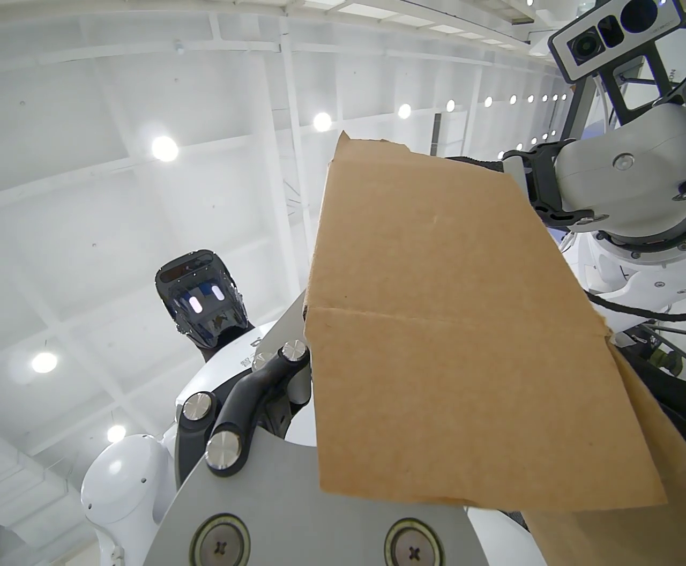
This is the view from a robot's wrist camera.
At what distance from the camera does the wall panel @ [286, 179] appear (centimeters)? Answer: Roughly 314.7 centimeters.
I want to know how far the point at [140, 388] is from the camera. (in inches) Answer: Maybe 134.5 inches.
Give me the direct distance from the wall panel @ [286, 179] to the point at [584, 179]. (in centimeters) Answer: Around 330.7 centimeters, point to point.
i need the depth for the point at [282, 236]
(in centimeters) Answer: Depth: 331.6 centimeters.
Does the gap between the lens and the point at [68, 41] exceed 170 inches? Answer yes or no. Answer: no
